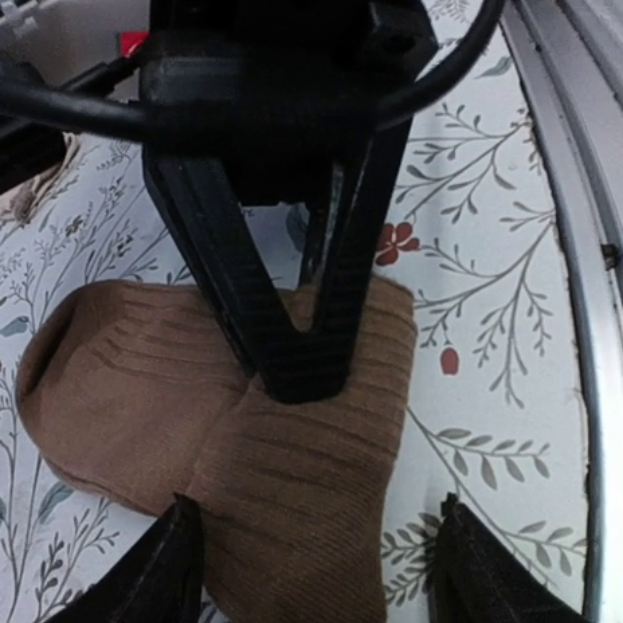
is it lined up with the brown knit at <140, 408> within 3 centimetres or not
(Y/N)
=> N.
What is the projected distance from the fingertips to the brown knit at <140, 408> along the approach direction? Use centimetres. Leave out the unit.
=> 5
